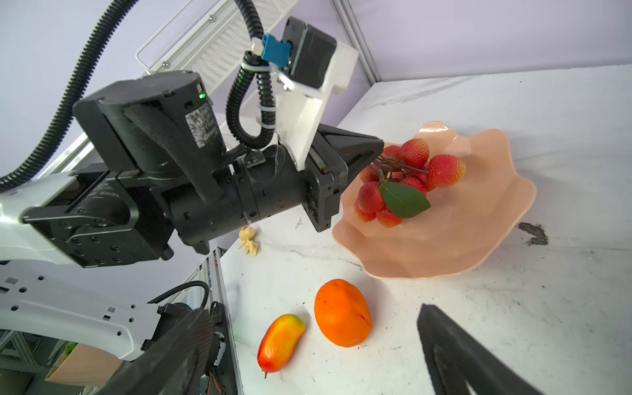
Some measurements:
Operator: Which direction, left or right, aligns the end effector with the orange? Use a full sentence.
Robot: With respect to the fingers, the orange is located on the right.
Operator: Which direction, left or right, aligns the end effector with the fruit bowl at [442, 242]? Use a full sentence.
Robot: With respect to the fingers, the fruit bowl is located on the right.
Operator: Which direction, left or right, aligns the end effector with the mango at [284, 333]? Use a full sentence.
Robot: With respect to the fingers, the mango at [284, 333] is located on the left.
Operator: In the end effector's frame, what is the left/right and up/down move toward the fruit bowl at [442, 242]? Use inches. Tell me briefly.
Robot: Go 6.9 in right and 4.0 in down.
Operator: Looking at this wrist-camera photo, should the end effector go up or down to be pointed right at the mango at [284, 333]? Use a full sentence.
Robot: Per the wrist feed, pointing the jaws at the mango at [284, 333] needs a move down.
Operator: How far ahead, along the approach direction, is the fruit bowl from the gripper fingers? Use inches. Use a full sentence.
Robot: To be level with the fruit bowl, the gripper must still advance 6.7 in.
